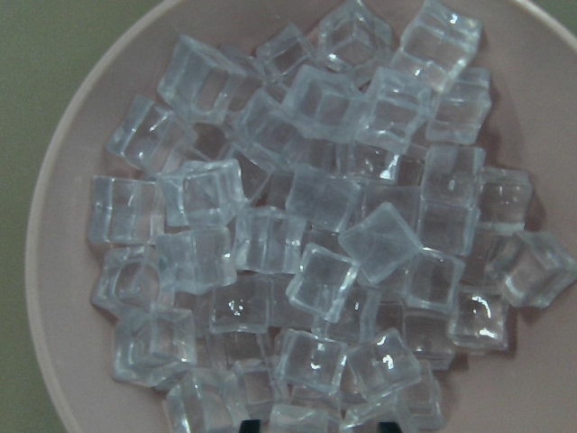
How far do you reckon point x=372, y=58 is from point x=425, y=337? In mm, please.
110 mm.
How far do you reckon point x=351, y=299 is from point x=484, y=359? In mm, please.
61 mm.
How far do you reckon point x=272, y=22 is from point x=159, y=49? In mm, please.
40 mm.
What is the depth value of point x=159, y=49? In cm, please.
13.2 cm.
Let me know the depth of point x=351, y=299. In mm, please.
160 mm.
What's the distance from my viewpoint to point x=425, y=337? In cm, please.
16.6 cm.
